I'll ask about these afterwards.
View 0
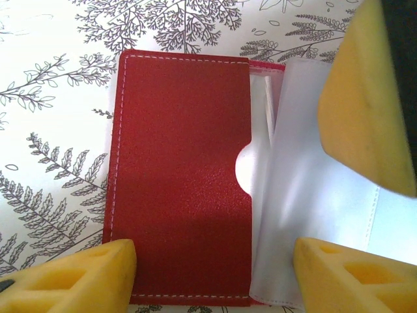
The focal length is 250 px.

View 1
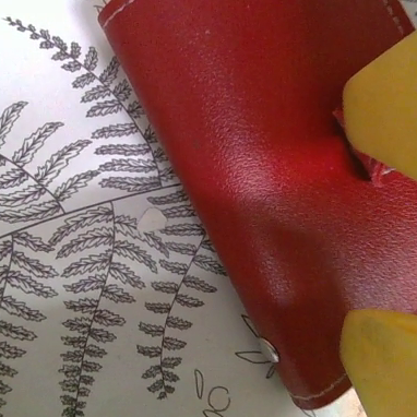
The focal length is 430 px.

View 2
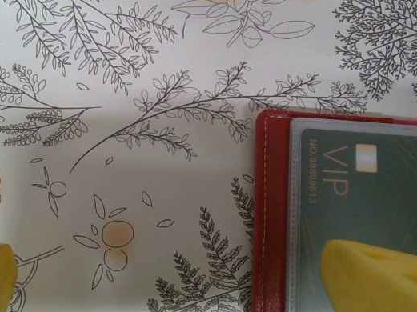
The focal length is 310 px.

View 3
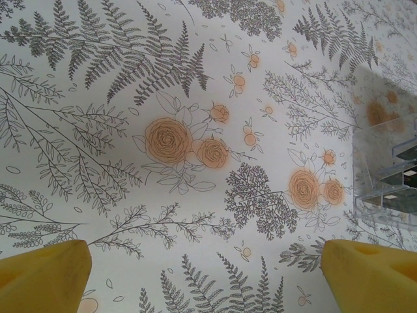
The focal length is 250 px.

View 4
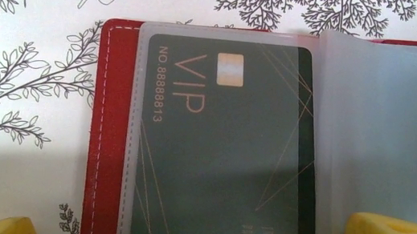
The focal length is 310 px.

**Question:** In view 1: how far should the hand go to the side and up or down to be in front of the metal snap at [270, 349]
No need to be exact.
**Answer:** 25 millimetres right; 9 millimetres down

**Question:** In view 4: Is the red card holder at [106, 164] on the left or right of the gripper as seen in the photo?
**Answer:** Left

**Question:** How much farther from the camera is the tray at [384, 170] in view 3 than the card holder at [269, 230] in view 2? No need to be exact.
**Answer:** 142 millimetres

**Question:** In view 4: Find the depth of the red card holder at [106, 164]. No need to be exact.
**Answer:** 94 millimetres

